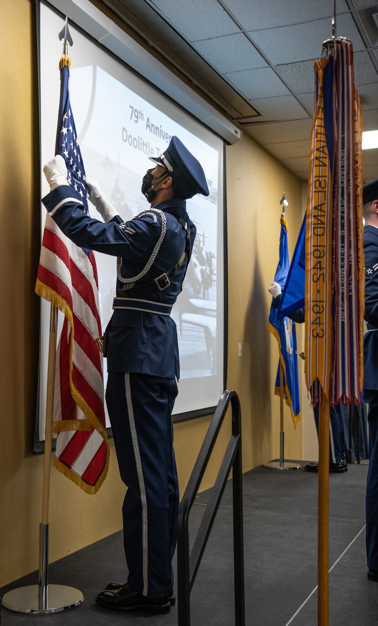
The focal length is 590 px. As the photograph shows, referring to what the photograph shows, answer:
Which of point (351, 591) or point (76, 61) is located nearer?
point (351, 591)

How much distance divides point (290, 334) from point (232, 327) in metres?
0.65

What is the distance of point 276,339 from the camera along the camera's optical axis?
4828 mm

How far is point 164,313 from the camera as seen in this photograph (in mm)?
2133

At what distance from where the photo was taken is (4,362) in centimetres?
223

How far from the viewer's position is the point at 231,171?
4523mm

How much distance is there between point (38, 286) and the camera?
6.76 ft

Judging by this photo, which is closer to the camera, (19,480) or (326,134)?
(326,134)

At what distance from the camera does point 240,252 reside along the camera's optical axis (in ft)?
15.5

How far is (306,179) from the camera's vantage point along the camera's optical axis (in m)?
6.35

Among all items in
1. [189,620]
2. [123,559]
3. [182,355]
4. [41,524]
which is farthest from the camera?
[182,355]

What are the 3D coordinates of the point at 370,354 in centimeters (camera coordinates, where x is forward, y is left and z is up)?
(238, -74, -17)

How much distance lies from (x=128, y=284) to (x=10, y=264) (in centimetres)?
53

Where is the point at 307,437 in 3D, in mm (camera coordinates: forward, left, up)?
(6301, -1273, -1338)

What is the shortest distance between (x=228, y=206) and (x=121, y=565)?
110 inches

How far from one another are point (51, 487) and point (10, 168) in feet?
4.32

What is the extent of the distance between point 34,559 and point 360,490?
2456mm

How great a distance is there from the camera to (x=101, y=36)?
2.73 metres

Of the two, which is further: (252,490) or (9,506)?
(252,490)

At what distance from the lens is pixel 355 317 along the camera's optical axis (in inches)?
52.2

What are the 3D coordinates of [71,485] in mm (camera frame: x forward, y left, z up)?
(2596, 520, -766)

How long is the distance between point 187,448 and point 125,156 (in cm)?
183

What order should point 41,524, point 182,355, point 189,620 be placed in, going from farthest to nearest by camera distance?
1. point 182,355
2. point 41,524
3. point 189,620
